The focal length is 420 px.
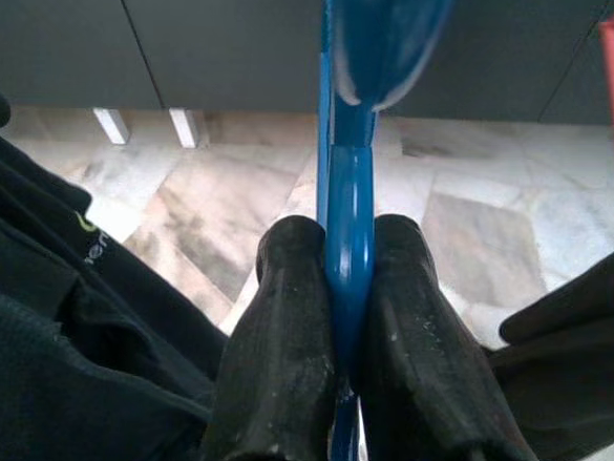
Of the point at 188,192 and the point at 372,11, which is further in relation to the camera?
the point at 188,192

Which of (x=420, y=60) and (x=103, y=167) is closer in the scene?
(x=420, y=60)

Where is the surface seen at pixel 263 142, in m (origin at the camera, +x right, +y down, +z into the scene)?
(-0.110, -0.223, 1.073)

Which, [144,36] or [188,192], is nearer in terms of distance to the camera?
[144,36]

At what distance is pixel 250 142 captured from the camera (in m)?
1.073

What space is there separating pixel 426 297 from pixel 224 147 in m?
1.043

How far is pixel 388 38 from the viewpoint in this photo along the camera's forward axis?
6.6cm

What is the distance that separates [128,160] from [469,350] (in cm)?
109.5

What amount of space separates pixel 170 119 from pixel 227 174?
0.250 m

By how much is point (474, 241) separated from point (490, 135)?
323 mm

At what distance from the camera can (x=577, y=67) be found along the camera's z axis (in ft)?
2.271

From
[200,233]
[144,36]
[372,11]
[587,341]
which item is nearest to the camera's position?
[372,11]

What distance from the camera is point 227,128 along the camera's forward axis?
1097 millimetres

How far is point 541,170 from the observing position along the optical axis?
101.2 centimetres

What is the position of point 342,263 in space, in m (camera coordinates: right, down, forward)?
(0.006, 0.006, 0.076)

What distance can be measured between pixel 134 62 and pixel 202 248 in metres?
0.387

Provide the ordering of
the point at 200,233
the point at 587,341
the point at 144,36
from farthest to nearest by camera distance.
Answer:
1. the point at 200,233
2. the point at 144,36
3. the point at 587,341

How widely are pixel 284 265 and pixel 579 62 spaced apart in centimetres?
80.4

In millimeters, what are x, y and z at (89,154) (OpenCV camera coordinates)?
(-540, -187, 1041)

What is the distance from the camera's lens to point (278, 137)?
1.082 metres

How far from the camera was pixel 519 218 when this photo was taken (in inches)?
37.13

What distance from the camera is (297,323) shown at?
6.3cm

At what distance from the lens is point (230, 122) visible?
3.643ft
